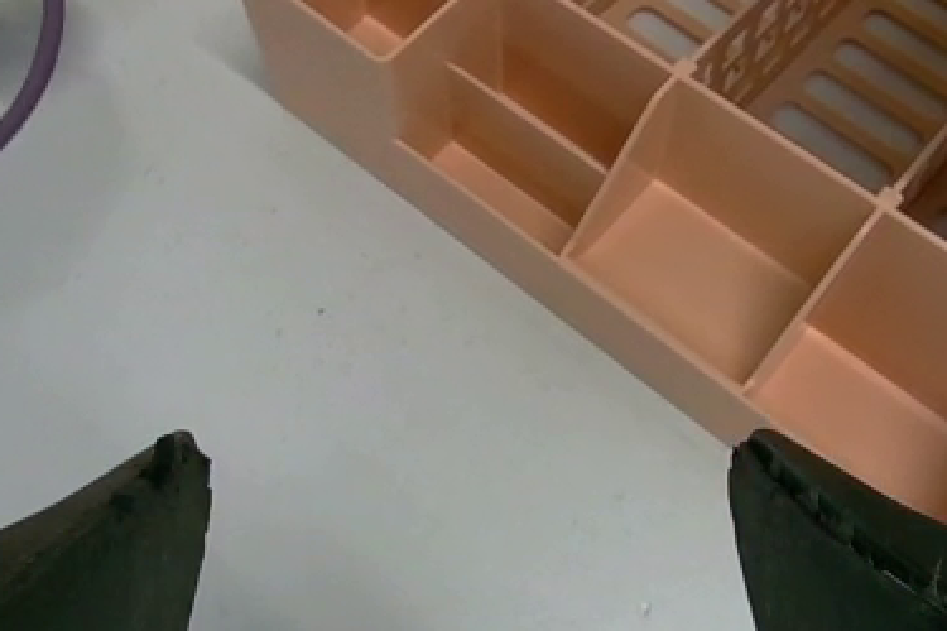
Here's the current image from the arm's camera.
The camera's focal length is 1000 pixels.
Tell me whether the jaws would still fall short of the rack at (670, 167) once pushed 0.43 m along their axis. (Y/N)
N.
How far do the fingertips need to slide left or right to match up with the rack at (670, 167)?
Right: 0.075 m.
